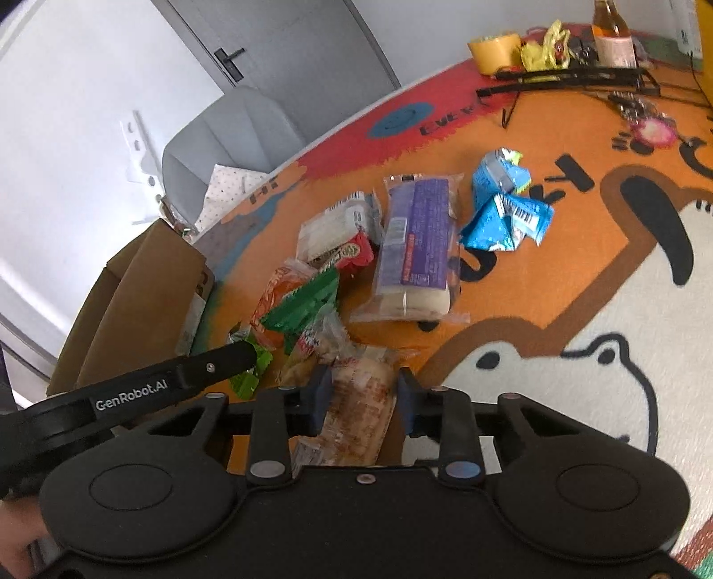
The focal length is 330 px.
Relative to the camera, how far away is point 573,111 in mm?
239

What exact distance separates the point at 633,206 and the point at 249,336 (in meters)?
0.275

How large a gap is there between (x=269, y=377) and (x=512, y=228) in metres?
0.182

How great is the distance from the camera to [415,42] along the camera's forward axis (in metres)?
1.179

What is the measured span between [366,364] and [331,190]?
0.256 m

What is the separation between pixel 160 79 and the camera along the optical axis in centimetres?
124.5

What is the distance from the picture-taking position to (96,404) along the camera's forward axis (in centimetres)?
9.3

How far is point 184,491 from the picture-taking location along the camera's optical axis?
0.147 feet

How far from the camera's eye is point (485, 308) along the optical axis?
175 millimetres

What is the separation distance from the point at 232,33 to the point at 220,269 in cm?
168.7

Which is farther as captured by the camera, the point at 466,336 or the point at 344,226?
the point at 344,226

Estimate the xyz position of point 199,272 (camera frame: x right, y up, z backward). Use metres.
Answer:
(-0.177, 0.023, -0.322)

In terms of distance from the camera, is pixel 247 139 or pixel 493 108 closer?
pixel 493 108

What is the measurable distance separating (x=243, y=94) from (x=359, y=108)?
1070mm

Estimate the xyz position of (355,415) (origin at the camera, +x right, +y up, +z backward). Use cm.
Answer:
(-0.4, -4.8, -12.6)

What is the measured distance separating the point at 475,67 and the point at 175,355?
1.835ft

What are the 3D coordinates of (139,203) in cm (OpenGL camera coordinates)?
(-135.3, 53.9, -159.3)

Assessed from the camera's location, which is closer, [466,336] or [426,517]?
[426,517]

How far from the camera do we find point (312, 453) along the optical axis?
126 mm

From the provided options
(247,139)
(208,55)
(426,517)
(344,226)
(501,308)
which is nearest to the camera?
(426,517)

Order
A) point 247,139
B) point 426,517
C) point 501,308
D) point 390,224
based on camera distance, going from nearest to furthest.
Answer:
point 426,517
point 501,308
point 390,224
point 247,139

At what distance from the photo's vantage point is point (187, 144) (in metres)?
0.902

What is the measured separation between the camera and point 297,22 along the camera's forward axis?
4.312 ft
